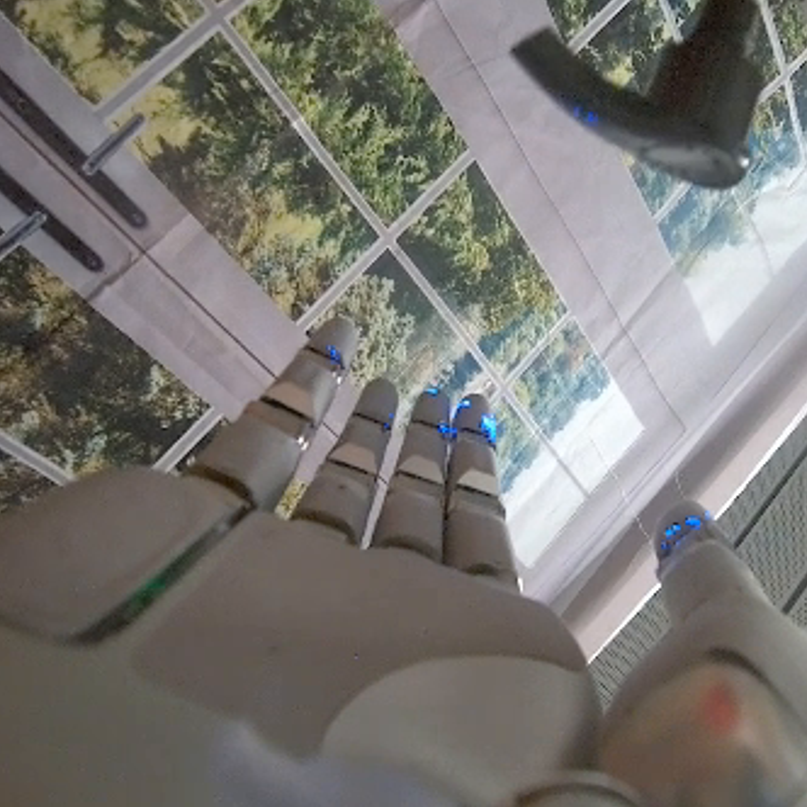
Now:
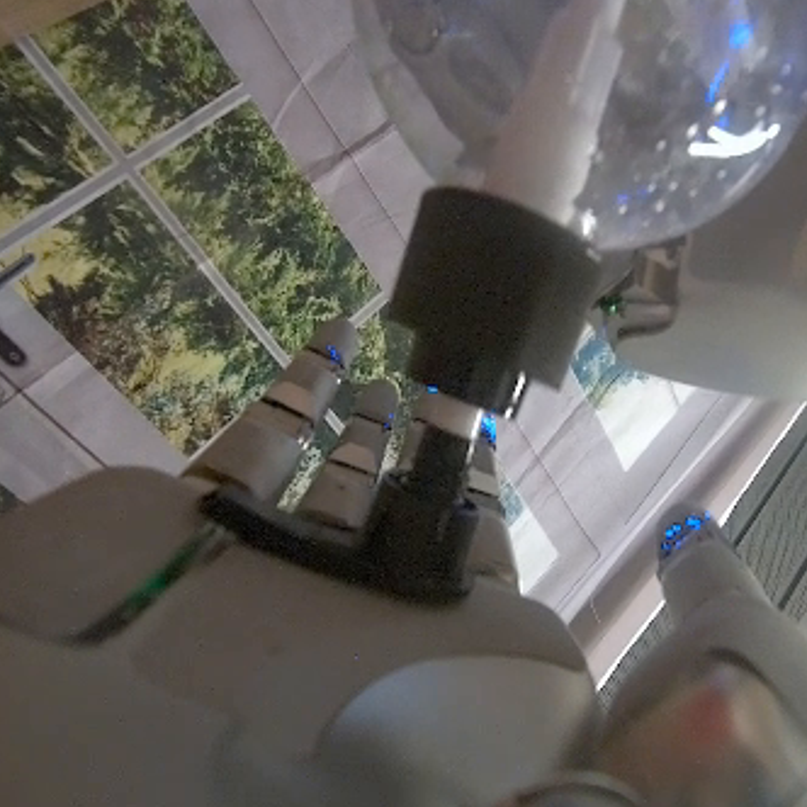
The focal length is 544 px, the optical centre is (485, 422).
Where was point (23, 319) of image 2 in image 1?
[140, 181]
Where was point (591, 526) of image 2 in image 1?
[677, 400]
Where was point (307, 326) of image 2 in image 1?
[397, 188]
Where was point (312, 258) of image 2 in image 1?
[399, 114]
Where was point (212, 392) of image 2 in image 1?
[313, 256]
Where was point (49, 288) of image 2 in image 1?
[160, 148]
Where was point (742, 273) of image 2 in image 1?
out of view
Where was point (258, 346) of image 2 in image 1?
[352, 209]
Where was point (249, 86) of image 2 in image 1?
out of view
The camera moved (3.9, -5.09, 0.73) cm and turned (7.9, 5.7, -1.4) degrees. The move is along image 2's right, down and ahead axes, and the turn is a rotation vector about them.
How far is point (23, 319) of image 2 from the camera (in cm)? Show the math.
Match in image 1: (140, 181)
Lens distortion: small, but non-square pixels can throw off triangulation
Depth: about 40.7 cm
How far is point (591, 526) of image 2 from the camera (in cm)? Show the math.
Match in image 1: (677, 400)
Lens distortion: small, but non-square pixels can throw off triangulation
Depth: about 75.6 cm
